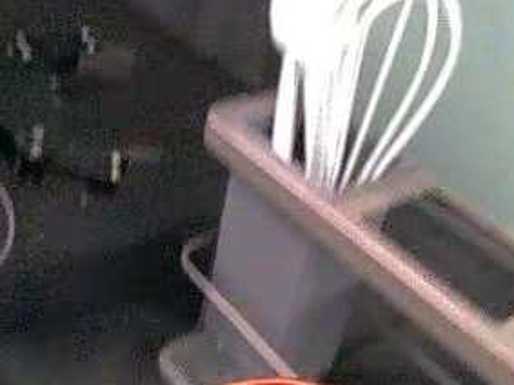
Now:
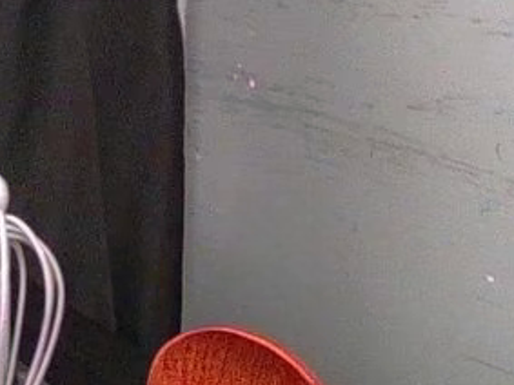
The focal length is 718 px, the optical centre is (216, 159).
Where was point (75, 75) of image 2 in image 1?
out of view
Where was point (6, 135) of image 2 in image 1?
out of view
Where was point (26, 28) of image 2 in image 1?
out of view
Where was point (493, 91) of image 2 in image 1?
out of view
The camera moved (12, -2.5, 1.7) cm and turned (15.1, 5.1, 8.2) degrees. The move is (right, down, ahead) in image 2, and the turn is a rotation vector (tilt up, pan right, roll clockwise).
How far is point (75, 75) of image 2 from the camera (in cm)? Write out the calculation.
In image 1: out of view, so can't triangulate
Depth by eye: about 90.6 cm
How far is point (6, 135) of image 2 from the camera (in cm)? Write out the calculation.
In image 1: out of view, so can't triangulate
Depth by eye: about 89.3 cm
